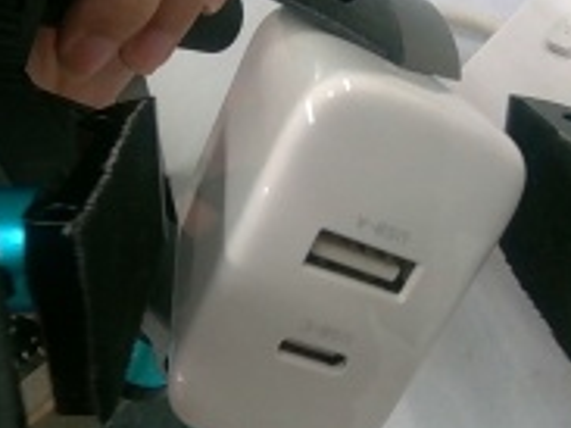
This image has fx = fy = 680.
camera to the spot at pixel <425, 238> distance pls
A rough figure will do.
About 8 centimetres
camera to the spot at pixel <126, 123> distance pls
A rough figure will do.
About 9 centimetres
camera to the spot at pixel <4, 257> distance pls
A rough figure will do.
About 8 centimetres
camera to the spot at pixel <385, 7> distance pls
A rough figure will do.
About 8 centimetres
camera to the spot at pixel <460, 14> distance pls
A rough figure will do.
About 28 centimetres
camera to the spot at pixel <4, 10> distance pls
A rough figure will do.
About 14 centimetres
